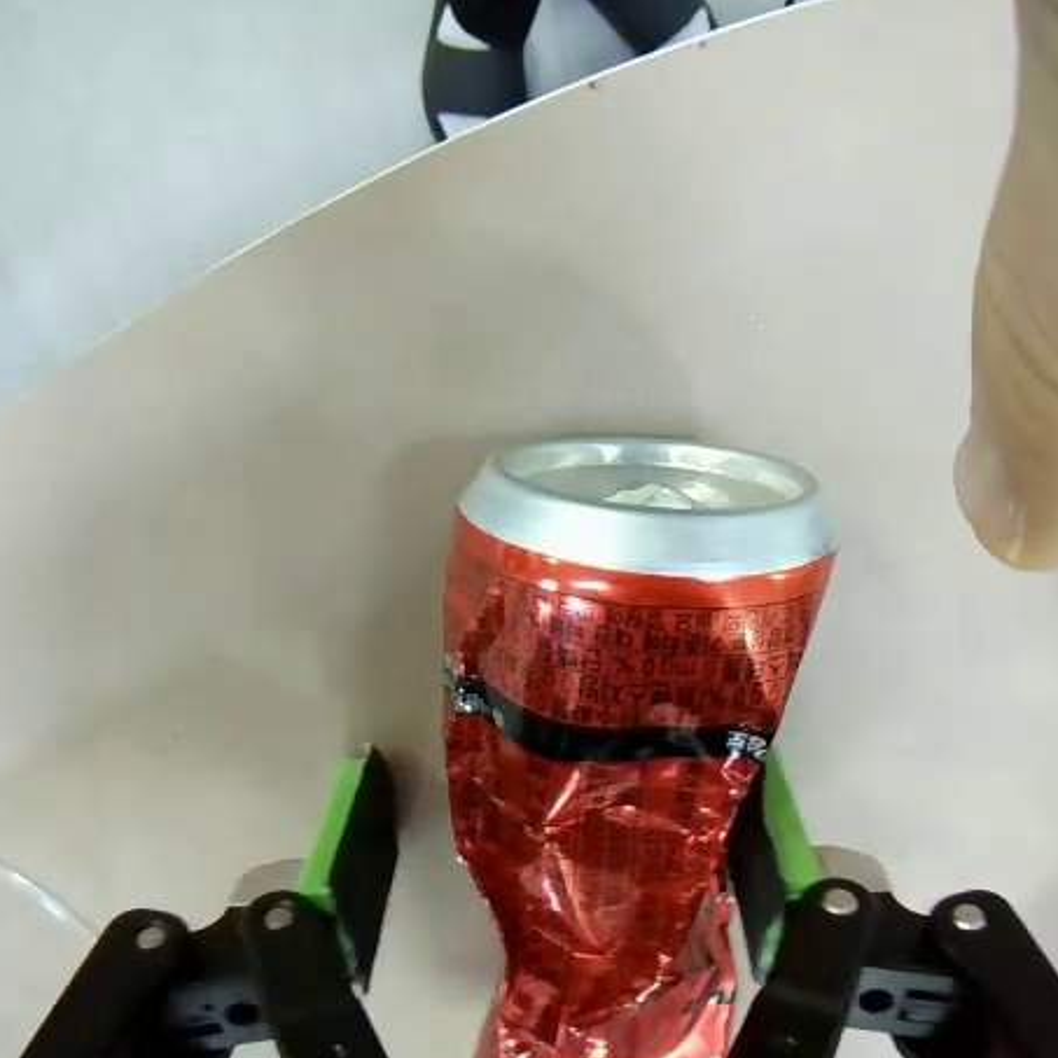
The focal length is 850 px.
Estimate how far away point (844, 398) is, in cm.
13.6
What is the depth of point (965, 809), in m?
0.169
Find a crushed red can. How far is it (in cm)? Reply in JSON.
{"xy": [636, 580], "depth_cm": 9.1}
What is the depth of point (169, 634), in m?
0.139
